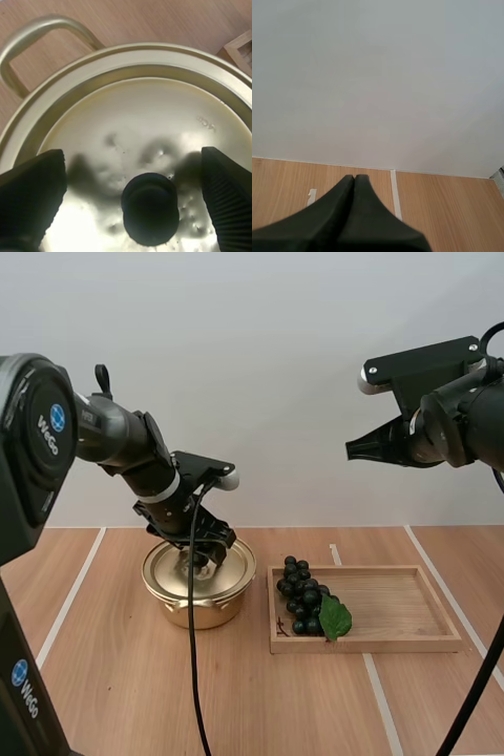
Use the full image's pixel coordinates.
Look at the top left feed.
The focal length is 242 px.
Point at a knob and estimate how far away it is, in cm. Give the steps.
Position in the image: (149, 207)
Endpoints: (122, 212), (177, 206)
Apparent span = sqrt((177 - 122)^2 + (212 - 206)^2) = 55 px
Actual span: about 2.3 cm
Depth = focal length * actual span / apparent span = 242 * 2.3 / 55 = 10.1 cm
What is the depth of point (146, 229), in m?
0.10
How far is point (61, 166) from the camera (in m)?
0.12
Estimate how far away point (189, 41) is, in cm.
21.7
